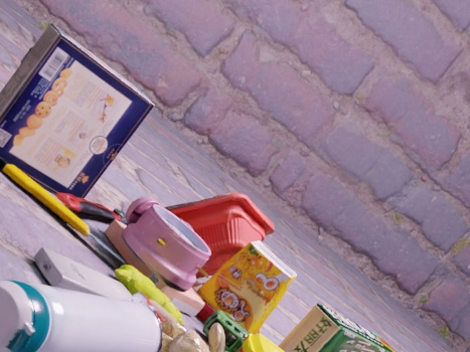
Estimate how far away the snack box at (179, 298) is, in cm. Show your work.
Opposite edges: (106, 227), (201, 313)
Physical size ≈ 17.4 cm
Size in pixels = √((201 − 106)² + (313 − 227)²) = 128 px
Focal length ≈ 920 px
Depth = focal length × physical size ÷ size in pixels = 920 × 17.4 ÷ 128 = 125.1 cm
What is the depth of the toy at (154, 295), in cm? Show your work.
Opposite edges: (114, 269), (182, 319)
Physical size ≈ 10.1 cm
Size in pixels = √((182 − 114)² + (319 − 269)²) = 84 px
Depth = focal length × physical size ÷ size in pixels = 920 × 10.1 ÷ 84 = 110.6 cm
